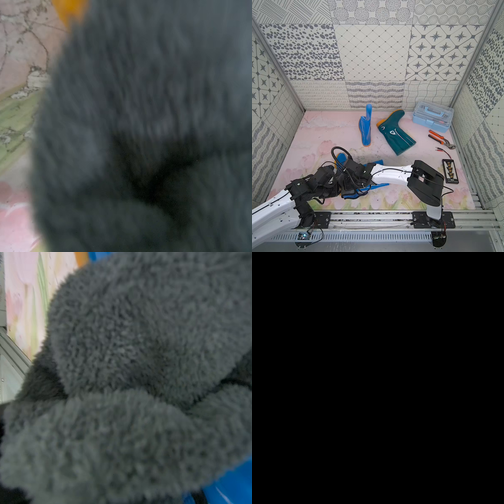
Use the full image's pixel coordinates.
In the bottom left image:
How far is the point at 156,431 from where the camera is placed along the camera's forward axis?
6.6cm

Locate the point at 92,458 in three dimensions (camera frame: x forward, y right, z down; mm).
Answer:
(64, -14, 33)

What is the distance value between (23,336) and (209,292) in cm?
37.3

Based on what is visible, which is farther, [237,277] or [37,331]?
[37,331]

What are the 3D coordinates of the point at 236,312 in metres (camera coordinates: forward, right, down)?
(0.060, 0.049, -0.027)

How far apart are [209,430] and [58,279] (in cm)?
26.4

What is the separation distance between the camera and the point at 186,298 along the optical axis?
61 mm

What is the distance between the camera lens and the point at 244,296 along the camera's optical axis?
0.190 feet

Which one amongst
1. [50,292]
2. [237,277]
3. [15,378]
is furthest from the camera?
[15,378]

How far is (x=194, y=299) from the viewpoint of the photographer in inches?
2.38

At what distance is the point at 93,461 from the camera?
2.54 inches

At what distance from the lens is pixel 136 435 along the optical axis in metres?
0.067

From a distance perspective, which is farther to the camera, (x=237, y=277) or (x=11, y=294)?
(x=11, y=294)

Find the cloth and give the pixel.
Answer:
[135, 362]

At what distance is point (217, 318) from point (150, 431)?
0.057 meters

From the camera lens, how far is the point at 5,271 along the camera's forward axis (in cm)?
34.7

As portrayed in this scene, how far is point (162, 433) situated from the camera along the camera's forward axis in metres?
0.066

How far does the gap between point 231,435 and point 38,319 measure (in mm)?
326
